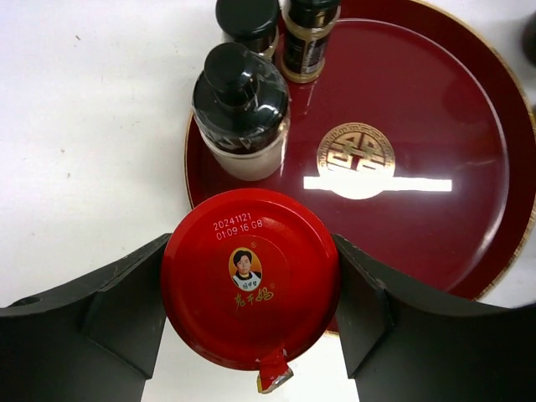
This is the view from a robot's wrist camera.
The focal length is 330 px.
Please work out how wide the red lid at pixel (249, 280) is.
6.4 centimeters

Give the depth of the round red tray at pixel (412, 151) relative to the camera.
29.7 centimeters

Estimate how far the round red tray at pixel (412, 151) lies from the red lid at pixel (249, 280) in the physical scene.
24.2 centimeters

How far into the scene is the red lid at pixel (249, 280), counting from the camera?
11.7 centimeters

